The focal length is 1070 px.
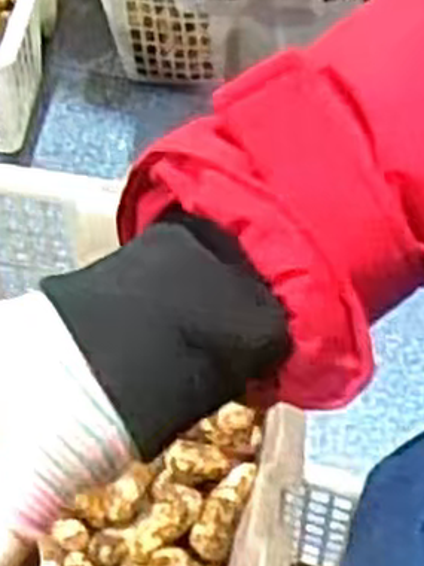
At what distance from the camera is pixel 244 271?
317 mm

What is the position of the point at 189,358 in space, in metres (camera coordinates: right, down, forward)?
(-0.007, 0.022, 0.315)

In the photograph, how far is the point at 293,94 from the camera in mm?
327

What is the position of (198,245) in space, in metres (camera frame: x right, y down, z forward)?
(-0.004, -0.012, 0.326)

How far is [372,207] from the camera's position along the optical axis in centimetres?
33.3

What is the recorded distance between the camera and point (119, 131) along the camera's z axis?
999 mm

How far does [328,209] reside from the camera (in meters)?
0.321

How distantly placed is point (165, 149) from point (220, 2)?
0.549m

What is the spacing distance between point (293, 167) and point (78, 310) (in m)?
0.077

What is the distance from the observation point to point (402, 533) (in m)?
0.362

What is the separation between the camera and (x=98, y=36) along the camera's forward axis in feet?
3.448

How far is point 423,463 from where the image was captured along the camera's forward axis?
0.390 meters

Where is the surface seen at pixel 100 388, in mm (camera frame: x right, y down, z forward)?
(-32, 30, 305)

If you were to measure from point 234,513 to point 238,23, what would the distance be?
0.473 meters

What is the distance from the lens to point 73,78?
1029 millimetres
